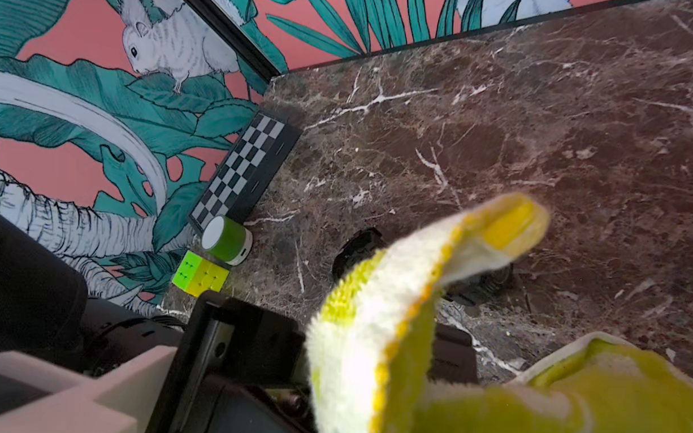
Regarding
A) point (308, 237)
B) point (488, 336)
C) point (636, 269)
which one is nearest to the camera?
point (636, 269)

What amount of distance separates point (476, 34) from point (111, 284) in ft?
2.397

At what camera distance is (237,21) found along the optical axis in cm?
78.5

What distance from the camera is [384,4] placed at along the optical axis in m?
0.591

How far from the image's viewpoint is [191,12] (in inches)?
30.18

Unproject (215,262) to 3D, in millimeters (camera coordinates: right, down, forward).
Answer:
(-224, 75, 650)

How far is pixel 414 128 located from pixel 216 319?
41.5cm

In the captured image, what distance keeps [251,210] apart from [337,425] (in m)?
0.612

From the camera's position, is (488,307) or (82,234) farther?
(82,234)

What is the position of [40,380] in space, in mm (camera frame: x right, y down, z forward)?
(-73, 36, 89)

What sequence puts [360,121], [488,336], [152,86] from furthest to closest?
[152,86] → [360,121] → [488,336]

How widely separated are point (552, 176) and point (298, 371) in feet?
1.024

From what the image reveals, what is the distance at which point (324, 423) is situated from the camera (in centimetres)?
8.1

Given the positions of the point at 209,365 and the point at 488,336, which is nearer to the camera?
the point at 209,365

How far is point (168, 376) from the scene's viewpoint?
0.458 feet

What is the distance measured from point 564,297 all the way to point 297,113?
1.780 feet

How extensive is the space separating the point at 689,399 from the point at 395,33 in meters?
0.568

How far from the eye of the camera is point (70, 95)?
64.0 centimetres

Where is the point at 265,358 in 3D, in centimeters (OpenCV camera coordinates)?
(-3.5, 5.7, 16.2)

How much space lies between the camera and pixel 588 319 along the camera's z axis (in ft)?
0.980

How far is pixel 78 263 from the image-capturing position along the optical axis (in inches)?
26.34

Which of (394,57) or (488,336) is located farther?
(394,57)

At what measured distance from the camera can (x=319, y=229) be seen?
1.769 feet
